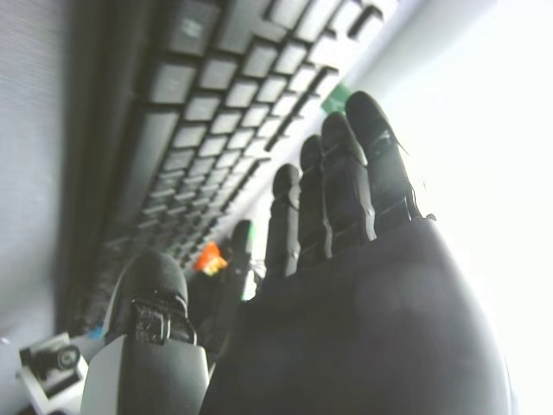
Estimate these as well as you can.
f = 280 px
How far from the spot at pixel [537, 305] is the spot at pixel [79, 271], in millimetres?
Between the spot at pixel [79, 271] and the spot at pixel [537, 305], the distance is 530 millimetres.
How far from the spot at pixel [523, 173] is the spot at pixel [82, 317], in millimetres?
Between the spot at pixel [82, 317] and the spot at pixel [523, 173], the distance is 532 millimetres.
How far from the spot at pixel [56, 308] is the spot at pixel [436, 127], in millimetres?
Between the spot at pixel [436, 127] and the spot at pixel [56, 308], the distance is 473 millimetres.
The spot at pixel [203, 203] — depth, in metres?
The spot at pixel [203, 203] sits 0.232 metres from the camera.
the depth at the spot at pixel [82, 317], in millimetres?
The estimated depth of the spot at pixel [82, 317] from the camera is 304 millimetres.
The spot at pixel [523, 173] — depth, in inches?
The spot at pixel [523, 173] sits 13.4 inches from the camera.
